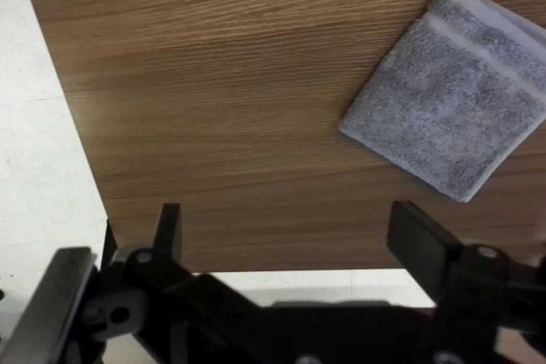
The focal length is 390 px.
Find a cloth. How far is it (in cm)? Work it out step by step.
Location: (448, 105)
Edge pixels: (393, 47), (528, 136)
Size in pixels = sqrt((528 - 393)^2 + (136 - 47)^2) = 162 px
Physical size: about 18.1 cm
Distance = focal length * physical size / size in pixels = 390 * 18.1 / 162 = 43.6 cm
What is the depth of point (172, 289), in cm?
9.2
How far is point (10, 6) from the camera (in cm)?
122.8
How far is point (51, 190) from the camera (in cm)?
157.3
